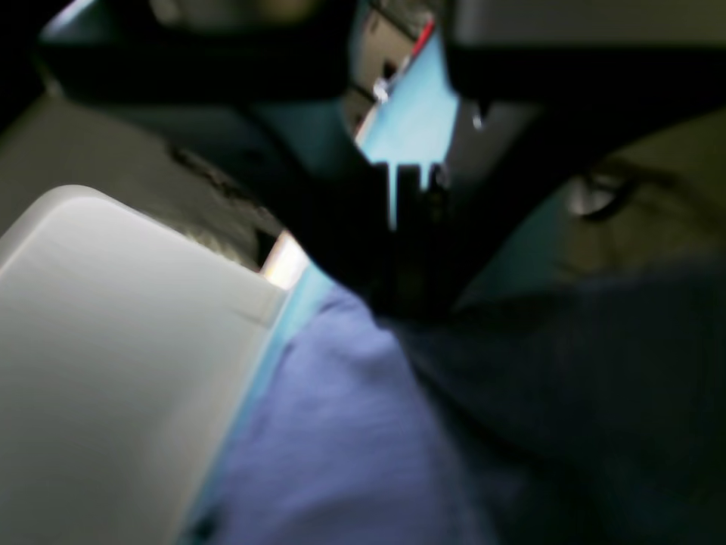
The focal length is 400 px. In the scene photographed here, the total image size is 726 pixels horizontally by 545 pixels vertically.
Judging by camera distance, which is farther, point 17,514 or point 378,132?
point 378,132

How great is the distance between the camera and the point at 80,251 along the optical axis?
0.863 m

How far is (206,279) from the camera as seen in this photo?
0.952 m

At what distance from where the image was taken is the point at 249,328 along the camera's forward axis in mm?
941

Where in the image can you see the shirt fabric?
[595,378]

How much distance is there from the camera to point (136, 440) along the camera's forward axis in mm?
764

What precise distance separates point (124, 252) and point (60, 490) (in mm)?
442

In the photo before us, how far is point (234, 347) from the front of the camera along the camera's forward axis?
35.76 inches

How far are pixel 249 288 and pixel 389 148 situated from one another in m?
0.495

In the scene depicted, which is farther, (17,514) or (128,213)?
(128,213)

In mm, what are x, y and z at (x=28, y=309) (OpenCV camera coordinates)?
(-591, 65, 782)

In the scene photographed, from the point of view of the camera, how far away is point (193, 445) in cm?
79.5

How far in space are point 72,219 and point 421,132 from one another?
2.467 ft

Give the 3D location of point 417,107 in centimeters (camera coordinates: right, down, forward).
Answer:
(9.1, -27.1, 66.0)

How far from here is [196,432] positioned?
2.647ft

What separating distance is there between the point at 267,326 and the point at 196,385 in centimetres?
18.9

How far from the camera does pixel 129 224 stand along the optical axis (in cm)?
93.0
